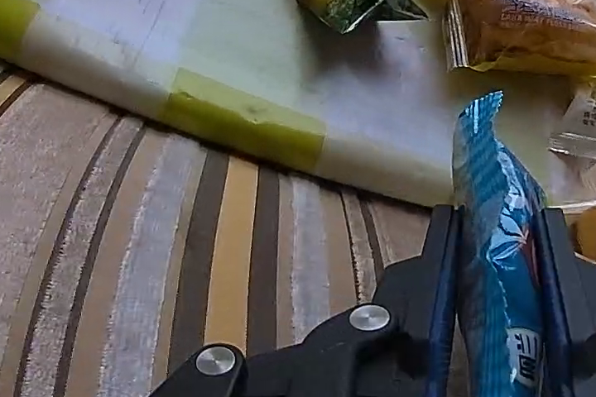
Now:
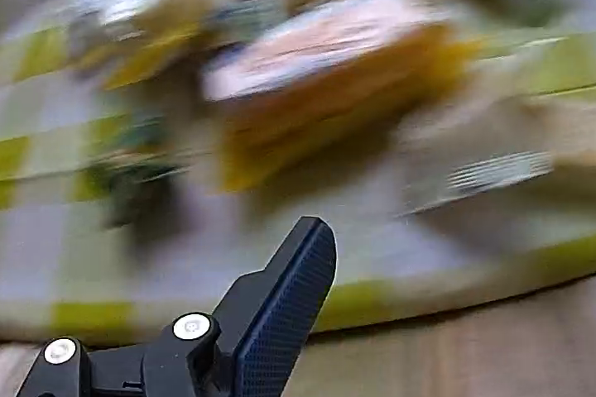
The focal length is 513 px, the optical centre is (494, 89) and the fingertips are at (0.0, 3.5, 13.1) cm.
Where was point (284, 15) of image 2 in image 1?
out of view
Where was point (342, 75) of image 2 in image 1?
[576, 35]
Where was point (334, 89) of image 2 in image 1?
[566, 41]
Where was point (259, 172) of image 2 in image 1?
[484, 63]
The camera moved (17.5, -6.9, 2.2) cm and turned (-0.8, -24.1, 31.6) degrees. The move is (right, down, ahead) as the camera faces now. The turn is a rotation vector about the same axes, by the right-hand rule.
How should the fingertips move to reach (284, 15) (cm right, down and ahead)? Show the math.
Same point in image 1: out of view, so can't triangulate
Estimated depth ~ 24.1 cm
Right of the camera ~ -10.6 cm
Down from the camera ~ -3.7 cm
From the fingertips = (right, down, depth) - fingertips = (-10.6, -3.7, 24.1) - (0.0, 3.5, 13.1) = (-10.6, -7.2, 11.0) cm
Between the fingers? no
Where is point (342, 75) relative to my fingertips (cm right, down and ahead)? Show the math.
Same point in image 1: (576, 35)
Lens distortion: small
Without the rotation = (576, 35) rotated by (0.8, 24.1, -31.6) degrees = (763, -86)
Parallax in x = 763 - 342 = 421 px
Pixels from centre = 763 - 494 = 269 px
Depth = (focal length * move right - pixels from centre * move ahead) / parallax = (513 * 17.5 - 269 * 2.2) / 421 = (8977.5 - 591.8) / 421 = 8385.7 / 421 = 19.9 cm
Right of the camera ~ -6.1 cm
Down from the camera ~ -0.5 cm
From the fingertips = (right, down, depth) - fingertips = (-6.1, -0.5, 19.9) - (0.0, 3.5, 13.1) = (-6.1, -4.0, 6.8) cm
Between the fingers? no
